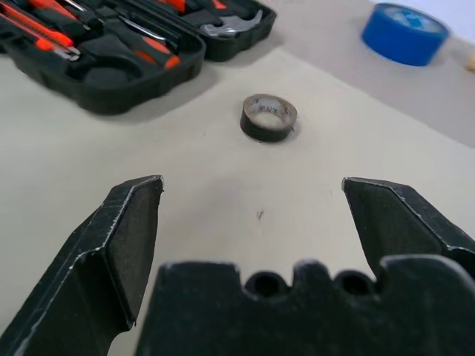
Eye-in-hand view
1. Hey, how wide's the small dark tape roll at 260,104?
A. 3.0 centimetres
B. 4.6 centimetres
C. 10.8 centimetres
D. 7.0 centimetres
B
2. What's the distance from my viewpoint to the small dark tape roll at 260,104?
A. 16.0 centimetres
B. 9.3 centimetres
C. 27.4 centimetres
C
